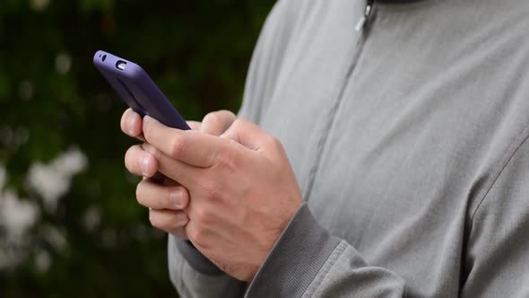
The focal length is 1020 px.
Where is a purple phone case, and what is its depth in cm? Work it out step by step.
Position in the image: (138, 89)
Opposite edges: (96, 53), (184, 129)
Apparent span = sqrt((184 - 96)^2 + (129 - 53)^2) = 116 px
Physical span ≈ 9.5 cm
Depth = focal length * physical span / apparent span = 1020 * 9.5 / 116 = 83.5 cm
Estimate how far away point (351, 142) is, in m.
0.99
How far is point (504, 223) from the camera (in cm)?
86.3
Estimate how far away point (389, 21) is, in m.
0.99
